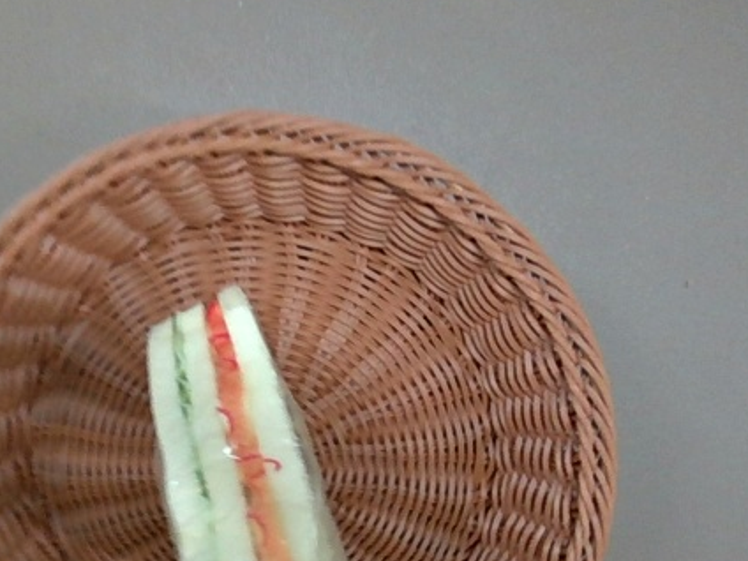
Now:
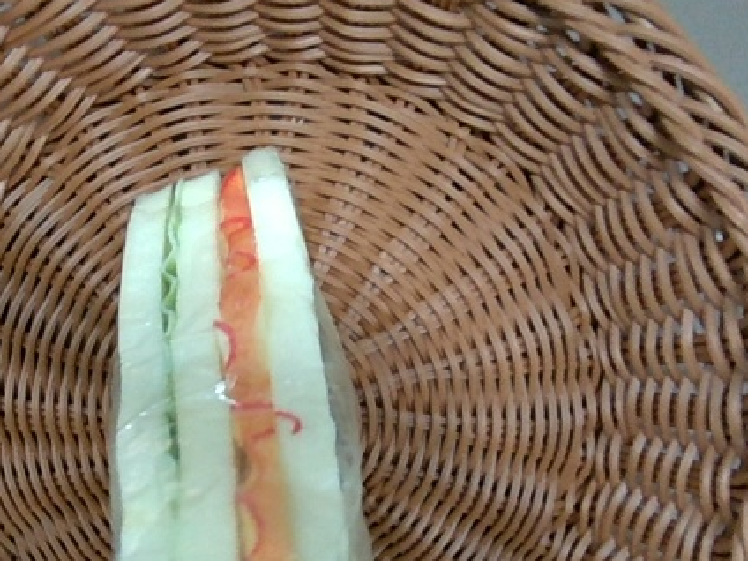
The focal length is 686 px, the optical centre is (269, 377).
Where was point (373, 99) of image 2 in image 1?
[299, 237]
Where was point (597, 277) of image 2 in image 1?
[471, 333]
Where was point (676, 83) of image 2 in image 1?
[484, 218]
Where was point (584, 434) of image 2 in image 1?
[484, 442]
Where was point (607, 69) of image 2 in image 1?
[438, 214]
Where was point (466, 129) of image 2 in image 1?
[365, 248]
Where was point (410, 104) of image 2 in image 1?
[325, 236]
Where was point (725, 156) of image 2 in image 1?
[523, 259]
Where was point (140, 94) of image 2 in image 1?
[141, 255]
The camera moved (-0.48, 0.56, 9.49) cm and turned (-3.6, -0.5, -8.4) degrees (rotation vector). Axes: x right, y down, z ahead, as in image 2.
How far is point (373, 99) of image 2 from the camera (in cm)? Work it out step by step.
In image 1: (299, 237)
Lens distortion: small
Corrected for the turn = (299, 237) rotated by (3.6, 0.5, 8.4) degrees = (329, 198)
Shift in y = 198 - 99 = 99 px
Pixels from centre = 198 - 377 = -179 px
Depth = (focal length · move down - pixels from centre · move ahead) / shift = (686 · 0.56 - (-179) · 9.49) / 99 = (384.16 - (-1698.71)) / 99 = 2082.87 / 99 = 21.0 cm
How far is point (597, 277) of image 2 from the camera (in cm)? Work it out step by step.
In image 1: (471, 333)
Lens distortion: small
Corrected for the turn = (471, 333) rotated by (3.6, 0.5, 8.4) degrees = (486, 320)
Shift in x = 486 - 597 = -111 px
Pixels from centre = 486 - 269 = 217 px
Depth = (focal length · move right - pixels from centre · move ahead) / shift = (686 · (-0.48) - 217 · 9.49) / (-111) = (-329.28 - 2059.33) / (-111) = -2388.61 / (-111) = 21.5 cm
